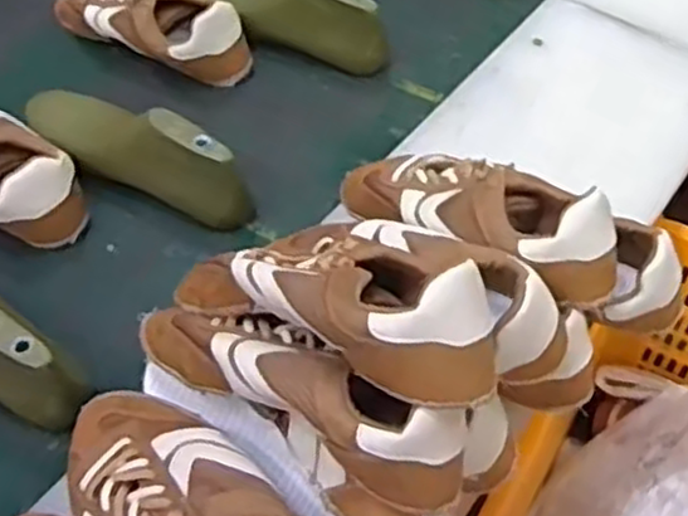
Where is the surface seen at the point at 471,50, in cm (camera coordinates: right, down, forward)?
(14.7, -23.5, 97.6)

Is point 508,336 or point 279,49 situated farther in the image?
point 279,49

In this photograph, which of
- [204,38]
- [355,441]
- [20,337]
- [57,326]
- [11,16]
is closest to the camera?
[355,441]

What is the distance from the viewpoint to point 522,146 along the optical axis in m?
0.823

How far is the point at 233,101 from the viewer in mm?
983

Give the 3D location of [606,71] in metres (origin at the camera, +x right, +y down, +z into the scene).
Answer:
(0.281, -0.199, 0.895)

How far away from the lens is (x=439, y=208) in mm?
641

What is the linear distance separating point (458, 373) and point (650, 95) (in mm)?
528

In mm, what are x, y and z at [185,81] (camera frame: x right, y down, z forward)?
(-174, -198, 994)

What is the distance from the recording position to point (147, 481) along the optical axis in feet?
1.773

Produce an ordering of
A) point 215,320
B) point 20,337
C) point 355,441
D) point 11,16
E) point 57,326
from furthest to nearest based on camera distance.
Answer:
point 11,16, point 57,326, point 20,337, point 215,320, point 355,441

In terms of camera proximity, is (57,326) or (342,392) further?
(57,326)

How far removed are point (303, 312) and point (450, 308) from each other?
89 millimetres

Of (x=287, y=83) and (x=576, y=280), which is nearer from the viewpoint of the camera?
(x=576, y=280)

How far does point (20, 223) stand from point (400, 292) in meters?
0.423

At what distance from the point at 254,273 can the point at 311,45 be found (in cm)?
49.7

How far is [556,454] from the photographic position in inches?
40.09

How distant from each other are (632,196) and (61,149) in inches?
20.93

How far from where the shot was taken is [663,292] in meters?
0.644

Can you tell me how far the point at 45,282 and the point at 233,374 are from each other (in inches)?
14.05

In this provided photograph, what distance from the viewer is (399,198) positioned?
2.201 ft

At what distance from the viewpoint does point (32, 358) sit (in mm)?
654

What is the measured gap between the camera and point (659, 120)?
0.840 m
